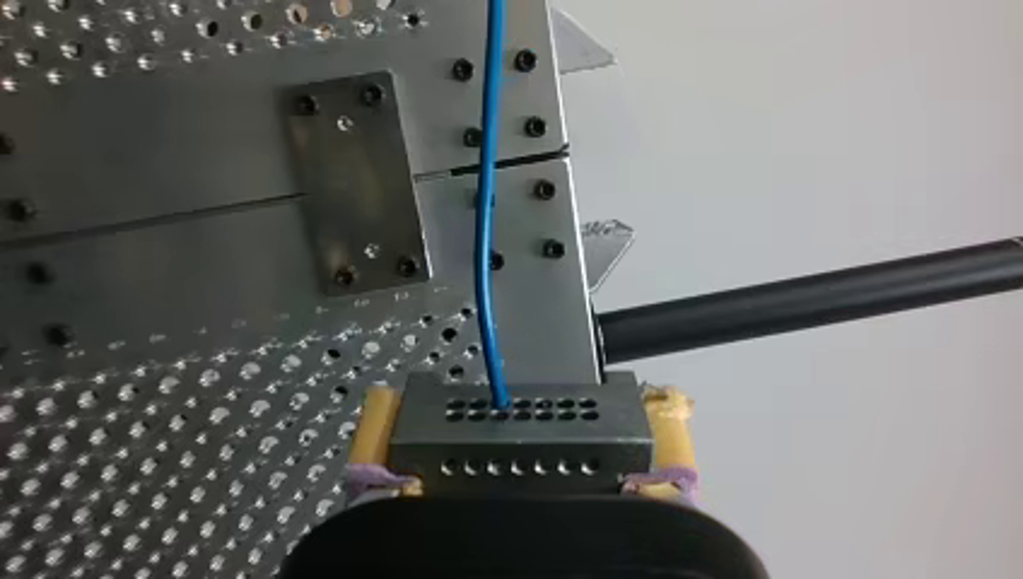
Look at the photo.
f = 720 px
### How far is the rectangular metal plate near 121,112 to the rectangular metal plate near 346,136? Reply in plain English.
The 3D distance between the rectangular metal plate near 121,112 and the rectangular metal plate near 346,136 comes to 0.101 meters.

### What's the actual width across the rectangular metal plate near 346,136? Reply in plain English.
The true width of the rectangular metal plate near 346,136 is 0.050 meters.

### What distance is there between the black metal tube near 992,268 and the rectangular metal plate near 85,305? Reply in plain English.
The vector from the black metal tube near 992,268 to the rectangular metal plate near 85,305 has a length of 0.480 meters.

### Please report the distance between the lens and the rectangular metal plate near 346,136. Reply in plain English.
Looking through the camera, the rectangular metal plate near 346,136 is about 0.337 meters away.

